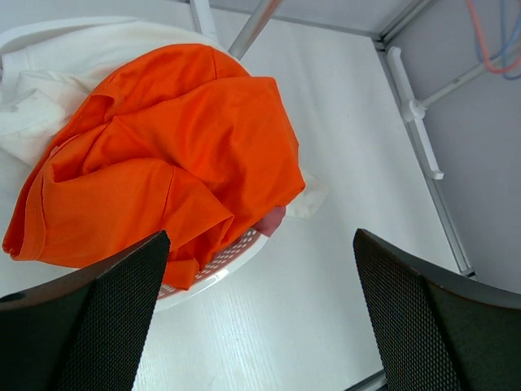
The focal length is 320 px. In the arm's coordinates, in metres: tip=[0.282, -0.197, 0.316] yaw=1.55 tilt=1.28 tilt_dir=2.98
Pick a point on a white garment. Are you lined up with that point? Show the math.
White garment: pixel (50, 76)
Going straight down, the gripper lands at: (173, 282)
Error right in the image ≈ -0.137 m
Error up in the image ≈ 0.166 m
Image right, in the arm's axes = (cos(yaw), sin(yaw)) = (cos(1.55), sin(1.55)) = (0.021, 1.000)
Image up, in the arm's axes = (-sin(yaw), cos(yaw)) = (-1.000, 0.021)
Move = error right * image right + error up * image up = -0.137 * (0.021, 1.000) + 0.166 * (-1.000, 0.021) = (-0.169, -0.134) m
Target = tip + move = (0.282, -0.197) + (-0.169, -0.134) = (0.113, -0.331) m
Distance to move = sqrt((-0.169)^2 + (-0.134)^2) = 0.216 m
Lined up (within 0.02 m)? 0.216 >= 0.02, so no
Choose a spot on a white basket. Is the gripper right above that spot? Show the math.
White basket: pixel (17, 38)
Going straight down, the gripper lands at: (173, 282)
Error right in the image ≈ -0.194 m
Error up in the image ≈ 0.252 m
Image right, in the arm's axes = (cos(yaw), sin(yaw)) = (cos(1.55), sin(1.55)) = (0.021, 1.000)
Image up, in the arm's axes = (-sin(yaw), cos(yaw)) = (-1.000, 0.021)
Move = error right * image right + error up * image up = -0.194 * (0.021, 1.000) + 0.252 * (-1.000, 0.021) = (-0.256, -0.189) m
Target = tip + move = (0.282, -0.197) + (-0.256, -0.189) = (0.026, -0.386) m
Distance to move = sqrt((-0.256)^2 + (-0.189)^2) = 0.318 m
Lined up (within 0.02 m)? 0.318 >= 0.02, so no
